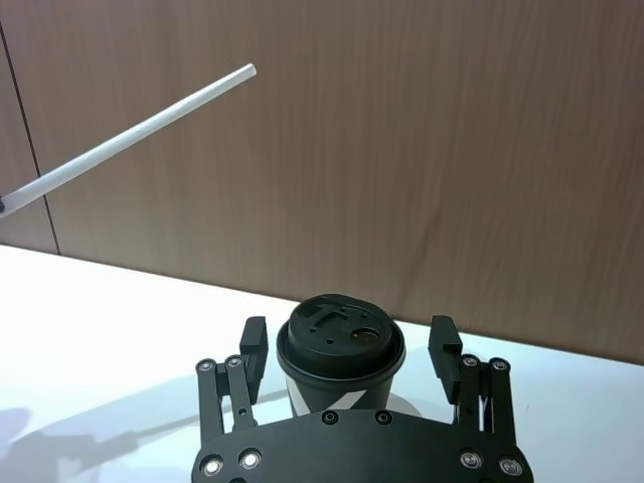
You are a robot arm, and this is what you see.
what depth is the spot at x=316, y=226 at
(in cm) ~47.1 centimetres
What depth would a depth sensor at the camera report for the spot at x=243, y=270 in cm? ~52.9 centimetres
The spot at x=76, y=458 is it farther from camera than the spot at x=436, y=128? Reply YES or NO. NO
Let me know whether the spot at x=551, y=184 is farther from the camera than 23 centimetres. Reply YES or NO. YES
